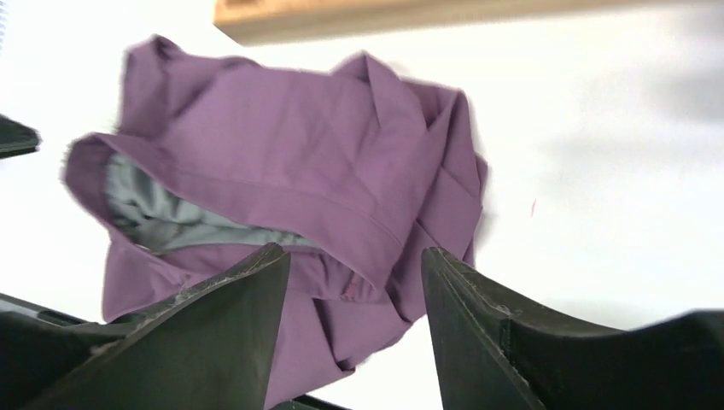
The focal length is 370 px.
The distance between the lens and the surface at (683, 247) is 279 mm.
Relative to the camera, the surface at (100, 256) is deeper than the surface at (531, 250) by 163 mm.
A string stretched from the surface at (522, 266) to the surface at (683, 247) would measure 116 mm.
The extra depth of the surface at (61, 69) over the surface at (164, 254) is 212 mm.
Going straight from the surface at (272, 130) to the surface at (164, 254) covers 146 mm.
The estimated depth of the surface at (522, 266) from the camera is 315 mm.
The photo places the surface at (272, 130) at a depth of 341 mm.
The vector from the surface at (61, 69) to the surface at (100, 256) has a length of 291 mm.
